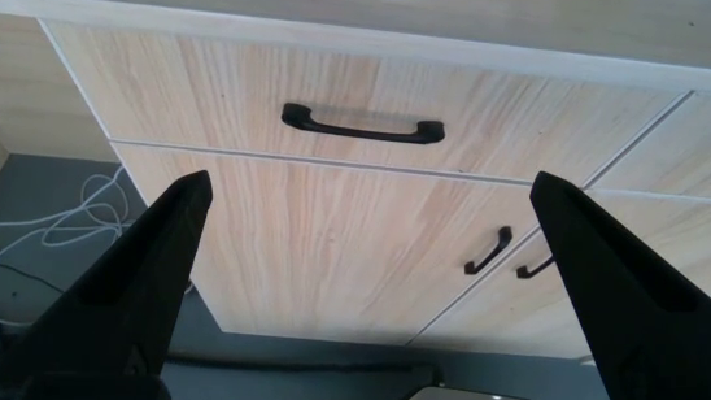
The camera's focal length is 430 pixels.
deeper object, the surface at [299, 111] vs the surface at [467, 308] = surface at [467, 308]
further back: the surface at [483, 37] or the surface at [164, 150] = surface at [164, 150]
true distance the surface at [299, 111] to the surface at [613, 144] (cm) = 26.1
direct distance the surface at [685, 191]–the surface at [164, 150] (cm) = 49.3
